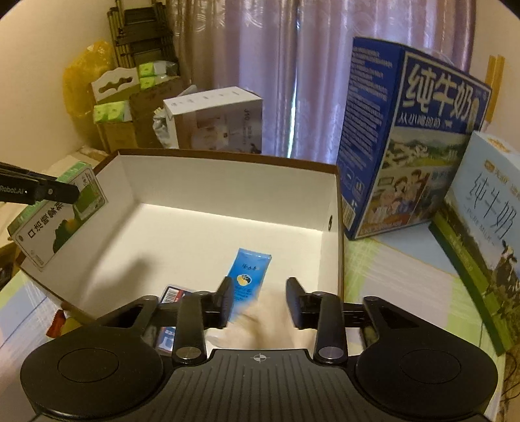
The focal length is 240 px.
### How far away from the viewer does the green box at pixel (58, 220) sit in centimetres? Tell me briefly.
18.0 centimetres or so.

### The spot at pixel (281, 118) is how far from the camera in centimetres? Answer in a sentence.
It's 132.7 centimetres away.

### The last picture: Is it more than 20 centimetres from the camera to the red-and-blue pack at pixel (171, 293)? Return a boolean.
True

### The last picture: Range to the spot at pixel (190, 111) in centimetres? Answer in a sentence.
It's 39.1 centimetres away.

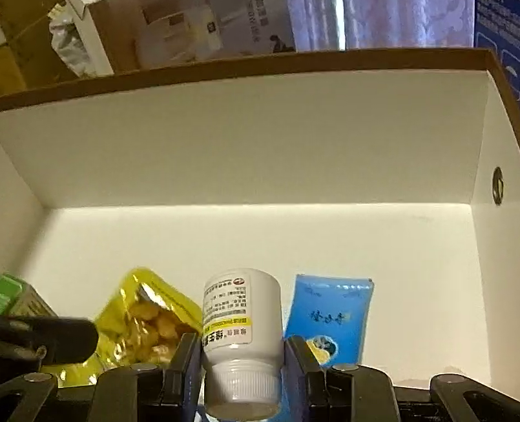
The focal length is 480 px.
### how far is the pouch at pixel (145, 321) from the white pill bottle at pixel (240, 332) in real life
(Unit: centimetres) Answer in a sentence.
My estimate is 15.3 centimetres.

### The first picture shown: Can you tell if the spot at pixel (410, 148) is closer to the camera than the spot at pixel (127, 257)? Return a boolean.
True

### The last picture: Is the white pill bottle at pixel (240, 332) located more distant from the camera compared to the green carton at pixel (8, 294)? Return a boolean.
False

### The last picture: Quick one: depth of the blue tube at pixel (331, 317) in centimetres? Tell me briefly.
Estimated at 26.4 centimetres.

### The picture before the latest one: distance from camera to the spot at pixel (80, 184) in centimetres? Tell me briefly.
19.5 centimetres or so.

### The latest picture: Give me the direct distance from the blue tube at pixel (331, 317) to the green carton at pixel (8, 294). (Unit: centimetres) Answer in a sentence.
I get 18.6 centimetres.

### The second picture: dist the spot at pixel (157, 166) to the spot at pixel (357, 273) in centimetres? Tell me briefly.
Estimated: 15.1 centimetres.

